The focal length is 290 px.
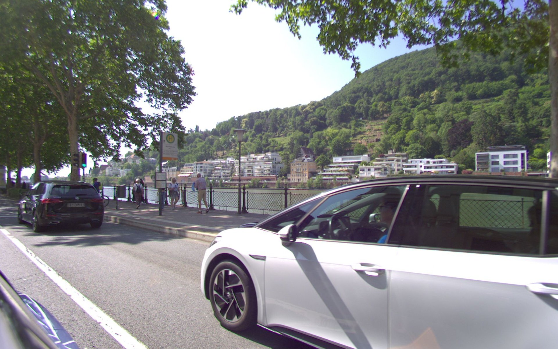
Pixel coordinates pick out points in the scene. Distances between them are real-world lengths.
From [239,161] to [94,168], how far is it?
1013 inches

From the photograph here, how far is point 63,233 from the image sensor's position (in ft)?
28.9

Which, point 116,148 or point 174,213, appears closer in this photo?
point 174,213

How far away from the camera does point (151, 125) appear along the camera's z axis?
24.4 meters

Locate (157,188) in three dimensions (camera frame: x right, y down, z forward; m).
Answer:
(-4.84, 0.62, 11.99)

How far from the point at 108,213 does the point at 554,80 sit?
1108cm

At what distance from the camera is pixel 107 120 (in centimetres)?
2310

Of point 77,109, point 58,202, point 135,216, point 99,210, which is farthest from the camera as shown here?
point 77,109

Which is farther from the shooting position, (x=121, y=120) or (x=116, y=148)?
(x=116, y=148)

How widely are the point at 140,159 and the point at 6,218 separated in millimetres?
10665

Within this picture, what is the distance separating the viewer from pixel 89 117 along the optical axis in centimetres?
2534

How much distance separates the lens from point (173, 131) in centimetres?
2305

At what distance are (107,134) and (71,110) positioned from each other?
842 centimetres

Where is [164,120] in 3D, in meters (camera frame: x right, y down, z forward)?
(-8.81, -4.14, 23.16)

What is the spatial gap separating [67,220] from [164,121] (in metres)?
16.2

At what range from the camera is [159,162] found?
12.1 m

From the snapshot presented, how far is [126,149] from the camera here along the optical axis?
75.7ft

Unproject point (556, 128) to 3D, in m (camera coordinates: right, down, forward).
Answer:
(4.91, -0.76, 5.05)

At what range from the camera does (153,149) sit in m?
24.0

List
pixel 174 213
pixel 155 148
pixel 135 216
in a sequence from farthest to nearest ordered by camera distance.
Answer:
pixel 155 148 > pixel 174 213 > pixel 135 216

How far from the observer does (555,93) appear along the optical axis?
16.5ft

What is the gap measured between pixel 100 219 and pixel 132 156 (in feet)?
53.3

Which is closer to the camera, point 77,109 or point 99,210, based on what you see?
point 99,210
